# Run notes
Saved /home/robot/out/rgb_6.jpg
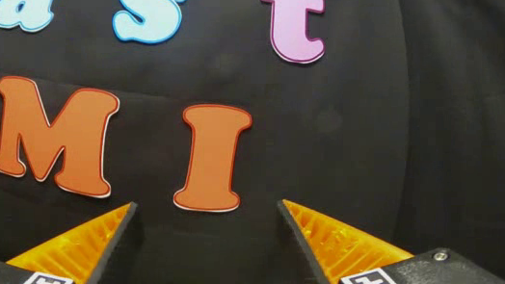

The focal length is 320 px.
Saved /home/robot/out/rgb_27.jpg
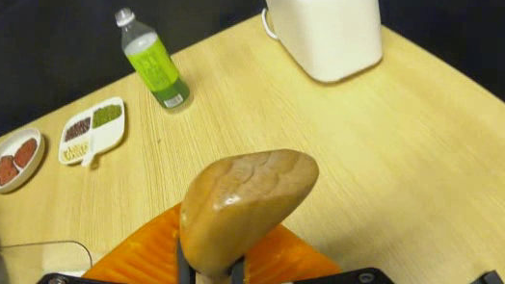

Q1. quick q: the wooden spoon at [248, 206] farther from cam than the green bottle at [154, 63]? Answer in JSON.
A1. {"estimate": false}

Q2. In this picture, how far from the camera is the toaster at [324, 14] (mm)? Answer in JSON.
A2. {"estimate_mm": 347}

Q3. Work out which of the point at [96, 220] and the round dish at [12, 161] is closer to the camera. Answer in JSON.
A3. {"estimate": "point at [96, 220]"}

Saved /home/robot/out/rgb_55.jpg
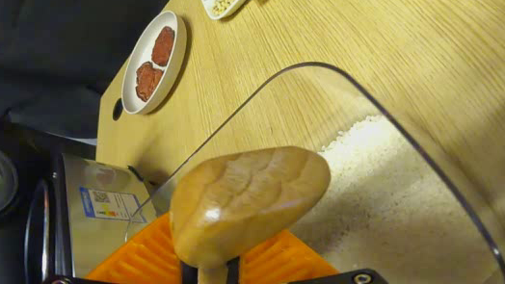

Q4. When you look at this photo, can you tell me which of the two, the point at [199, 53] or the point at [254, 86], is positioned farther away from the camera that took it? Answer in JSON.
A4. {"estimate": "point at [199, 53]"}

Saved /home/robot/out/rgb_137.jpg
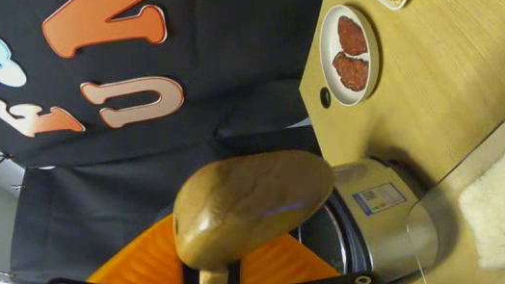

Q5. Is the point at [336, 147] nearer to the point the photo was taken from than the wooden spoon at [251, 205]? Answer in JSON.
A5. {"estimate": false}

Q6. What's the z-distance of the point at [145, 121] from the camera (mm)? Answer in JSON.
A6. {"estimate_mm": 998}

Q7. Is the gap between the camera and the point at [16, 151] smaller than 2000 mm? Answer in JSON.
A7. {"estimate": true}

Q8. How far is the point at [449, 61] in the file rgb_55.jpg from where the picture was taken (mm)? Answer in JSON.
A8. {"estimate_mm": 181}

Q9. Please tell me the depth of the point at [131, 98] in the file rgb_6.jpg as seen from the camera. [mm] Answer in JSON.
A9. {"estimate_mm": 700}

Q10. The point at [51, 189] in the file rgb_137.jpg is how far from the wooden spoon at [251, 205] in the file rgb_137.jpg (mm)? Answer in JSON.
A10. {"estimate_mm": 1440}

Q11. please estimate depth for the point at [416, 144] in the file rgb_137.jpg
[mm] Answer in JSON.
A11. {"estimate_mm": 475}

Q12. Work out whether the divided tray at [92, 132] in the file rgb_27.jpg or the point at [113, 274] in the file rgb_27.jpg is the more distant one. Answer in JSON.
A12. {"estimate": "divided tray at [92, 132] in the file rgb_27.jpg"}

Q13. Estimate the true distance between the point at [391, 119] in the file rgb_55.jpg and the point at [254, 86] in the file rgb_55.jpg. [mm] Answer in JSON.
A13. {"estimate_mm": 172}

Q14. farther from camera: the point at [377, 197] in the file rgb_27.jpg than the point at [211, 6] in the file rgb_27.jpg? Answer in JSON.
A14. {"estimate": false}

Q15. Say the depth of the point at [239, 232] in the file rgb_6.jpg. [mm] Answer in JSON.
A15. {"estimate_mm": 785}

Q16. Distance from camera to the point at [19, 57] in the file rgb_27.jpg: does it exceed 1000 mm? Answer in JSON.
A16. {"estimate": false}

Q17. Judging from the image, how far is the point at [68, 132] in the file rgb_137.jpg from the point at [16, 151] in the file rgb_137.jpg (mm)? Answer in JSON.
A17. {"estimate_mm": 320}

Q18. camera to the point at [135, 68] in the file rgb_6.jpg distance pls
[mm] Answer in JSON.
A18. {"estimate_mm": 698}

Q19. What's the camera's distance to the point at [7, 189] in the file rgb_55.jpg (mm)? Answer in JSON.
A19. {"estimate_mm": 292}

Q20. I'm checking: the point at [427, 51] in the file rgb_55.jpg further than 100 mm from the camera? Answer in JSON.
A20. {"estimate": true}

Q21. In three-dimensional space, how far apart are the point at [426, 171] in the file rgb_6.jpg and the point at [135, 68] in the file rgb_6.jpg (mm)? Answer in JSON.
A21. {"estimate_mm": 857}

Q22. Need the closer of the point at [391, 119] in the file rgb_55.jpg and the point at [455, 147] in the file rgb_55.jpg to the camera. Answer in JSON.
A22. {"estimate": "point at [455, 147] in the file rgb_55.jpg"}

